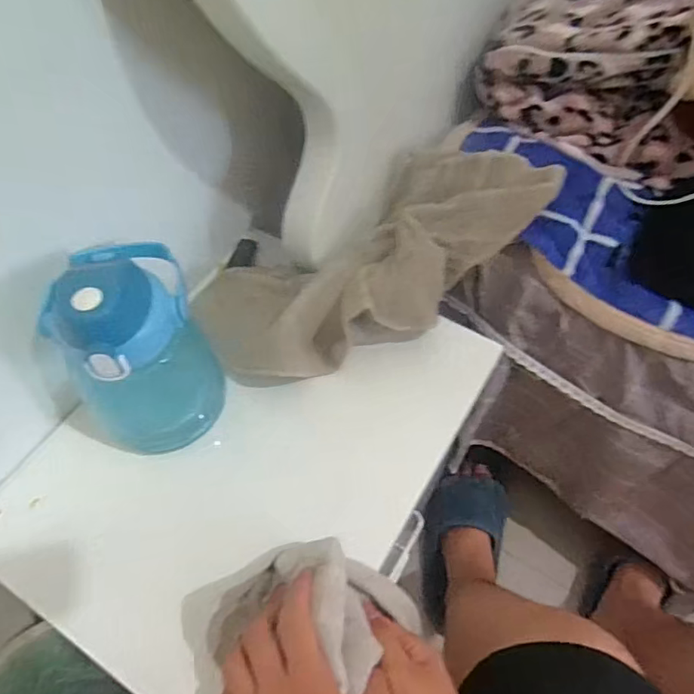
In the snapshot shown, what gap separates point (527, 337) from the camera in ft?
2.174

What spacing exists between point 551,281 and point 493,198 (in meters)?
0.122

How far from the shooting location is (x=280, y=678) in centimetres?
34.2

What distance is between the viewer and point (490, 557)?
2.715 ft

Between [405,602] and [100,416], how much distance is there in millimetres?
312

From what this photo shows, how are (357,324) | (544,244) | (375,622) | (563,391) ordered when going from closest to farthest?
(375,622) < (357,324) < (544,244) < (563,391)

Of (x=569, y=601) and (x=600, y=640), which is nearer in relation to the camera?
(x=600, y=640)

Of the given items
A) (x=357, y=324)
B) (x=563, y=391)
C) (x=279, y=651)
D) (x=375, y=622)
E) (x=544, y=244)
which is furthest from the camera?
(x=563, y=391)

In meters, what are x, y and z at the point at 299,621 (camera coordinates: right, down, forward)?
(-0.032, 0.185, 0.362)

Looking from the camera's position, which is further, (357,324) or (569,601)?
(569,601)

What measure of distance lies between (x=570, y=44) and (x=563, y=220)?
206 millimetres

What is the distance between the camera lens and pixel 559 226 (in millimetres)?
603

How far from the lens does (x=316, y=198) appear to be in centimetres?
54.0

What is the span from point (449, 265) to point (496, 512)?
0.478 metres

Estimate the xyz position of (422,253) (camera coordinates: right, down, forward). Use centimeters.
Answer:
(7.6, -9.4, 55.3)

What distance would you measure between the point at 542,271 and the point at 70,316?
1.571ft

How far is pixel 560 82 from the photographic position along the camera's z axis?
65.5 cm

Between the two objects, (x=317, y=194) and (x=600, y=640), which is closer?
(x=600, y=640)

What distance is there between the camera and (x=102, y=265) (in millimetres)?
405

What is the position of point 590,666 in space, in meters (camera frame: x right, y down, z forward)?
(0.182, 0.239, 0.395)

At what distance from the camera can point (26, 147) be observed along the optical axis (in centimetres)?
61.8

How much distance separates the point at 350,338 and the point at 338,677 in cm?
28.5

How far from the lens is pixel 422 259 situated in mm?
553
